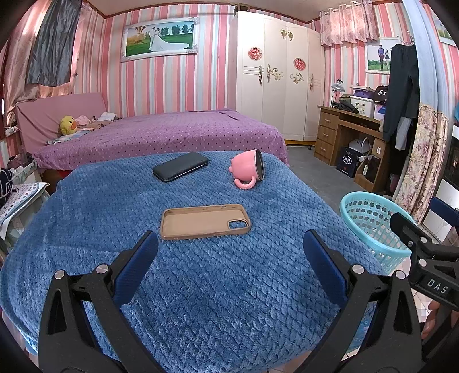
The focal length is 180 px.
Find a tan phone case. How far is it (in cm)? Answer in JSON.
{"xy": [200, 222], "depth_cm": 29.8}
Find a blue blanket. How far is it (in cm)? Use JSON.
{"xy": [228, 303], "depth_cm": 16.9}
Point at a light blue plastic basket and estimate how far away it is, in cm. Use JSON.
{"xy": [367, 213], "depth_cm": 40.6}
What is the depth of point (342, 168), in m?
1.849
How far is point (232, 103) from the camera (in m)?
2.543
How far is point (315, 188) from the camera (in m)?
1.498
